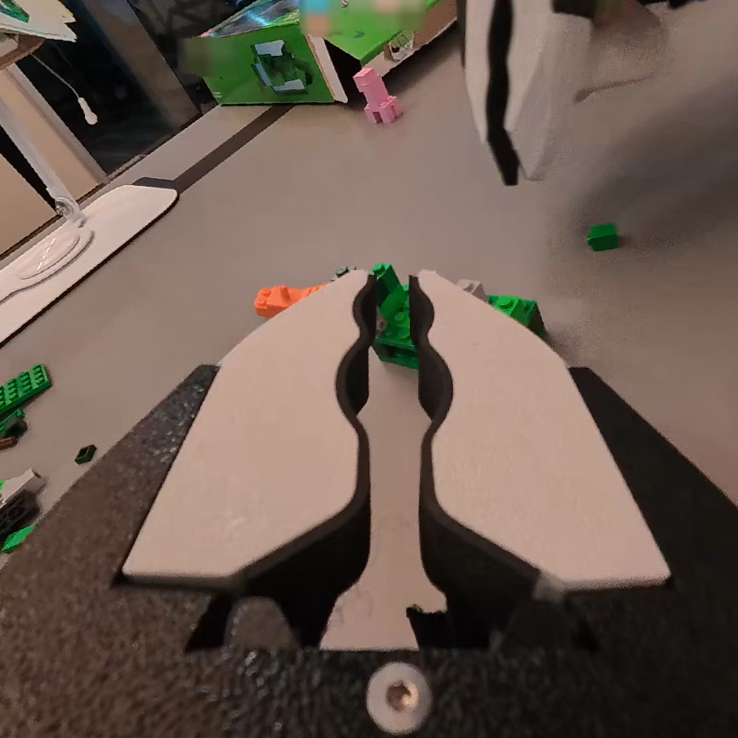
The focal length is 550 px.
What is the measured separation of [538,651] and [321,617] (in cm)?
12.5

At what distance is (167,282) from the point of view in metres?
0.386

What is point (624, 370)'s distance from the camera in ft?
0.602

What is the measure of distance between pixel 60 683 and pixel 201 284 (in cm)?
32.6

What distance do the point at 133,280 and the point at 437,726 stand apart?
16.46 inches

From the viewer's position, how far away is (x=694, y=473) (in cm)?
7.6

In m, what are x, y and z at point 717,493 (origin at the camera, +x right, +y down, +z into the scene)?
(0.047, 0.016, 0.073)

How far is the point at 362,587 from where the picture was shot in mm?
177

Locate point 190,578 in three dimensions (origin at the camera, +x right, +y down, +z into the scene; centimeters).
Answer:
(-2.0, 2.3, 6.7)

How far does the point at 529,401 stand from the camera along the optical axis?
0.088m

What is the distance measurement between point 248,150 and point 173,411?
482 millimetres

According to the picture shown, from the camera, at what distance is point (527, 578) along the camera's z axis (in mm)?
66

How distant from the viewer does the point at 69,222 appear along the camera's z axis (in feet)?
1.836

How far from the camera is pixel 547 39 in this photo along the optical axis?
0.549 ft

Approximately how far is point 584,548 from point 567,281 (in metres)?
0.175

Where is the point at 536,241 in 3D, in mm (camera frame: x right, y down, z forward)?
(79, -61, 247)

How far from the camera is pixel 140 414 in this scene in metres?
0.291
